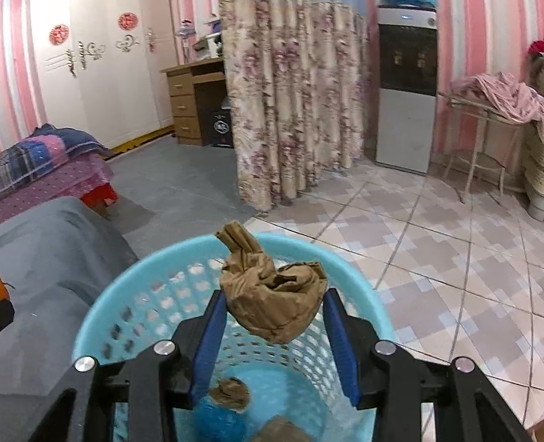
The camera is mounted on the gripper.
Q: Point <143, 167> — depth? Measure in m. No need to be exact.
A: about 2.06 metres
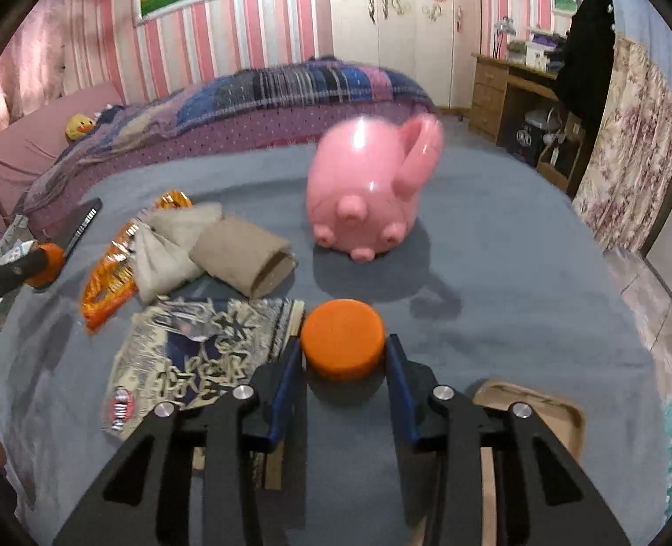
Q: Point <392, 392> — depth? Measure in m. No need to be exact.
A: about 0.10 metres
